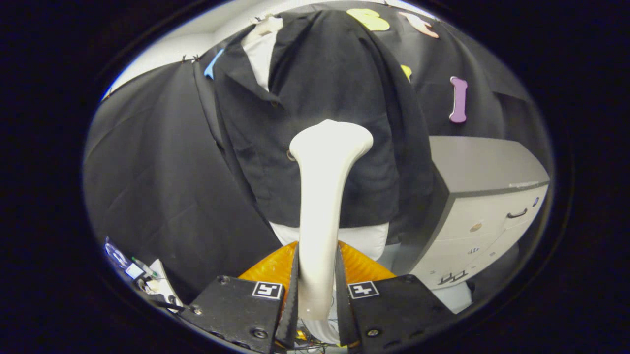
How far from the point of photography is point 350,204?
296 millimetres

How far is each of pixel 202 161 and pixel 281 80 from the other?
85.6 cm

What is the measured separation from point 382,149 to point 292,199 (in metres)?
0.22

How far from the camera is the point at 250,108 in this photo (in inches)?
10.68

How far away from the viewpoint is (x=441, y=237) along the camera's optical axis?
0.27 meters

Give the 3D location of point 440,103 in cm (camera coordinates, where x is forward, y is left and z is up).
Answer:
(46.1, -54.3, 39.3)

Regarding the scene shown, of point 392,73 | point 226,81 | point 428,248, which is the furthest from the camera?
point 428,248

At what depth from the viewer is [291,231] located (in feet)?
1.37

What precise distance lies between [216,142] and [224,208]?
509mm

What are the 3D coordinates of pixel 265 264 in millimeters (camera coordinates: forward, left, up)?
(94, 39, -71)

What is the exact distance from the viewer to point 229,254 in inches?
36.30

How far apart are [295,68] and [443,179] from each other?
13.87 inches

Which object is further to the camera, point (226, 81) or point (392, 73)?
point (226, 81)

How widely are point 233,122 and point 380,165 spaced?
330mm

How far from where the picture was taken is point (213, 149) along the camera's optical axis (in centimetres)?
83.6

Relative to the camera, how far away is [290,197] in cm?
34.6

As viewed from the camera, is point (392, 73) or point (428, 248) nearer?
point (392, 73)

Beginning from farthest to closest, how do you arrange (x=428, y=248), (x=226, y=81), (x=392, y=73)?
1. (x=428, y=248)
2. (x=226, y=81)
3. (x=392, y=73)

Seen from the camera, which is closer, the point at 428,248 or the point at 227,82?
the point at 227,82

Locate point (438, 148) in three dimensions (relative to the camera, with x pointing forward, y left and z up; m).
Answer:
(0.300, -0.294, 0.088)

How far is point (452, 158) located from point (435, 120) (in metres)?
0.45

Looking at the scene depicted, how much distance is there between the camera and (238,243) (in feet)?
3.29

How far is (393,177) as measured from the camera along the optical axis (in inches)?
10.30
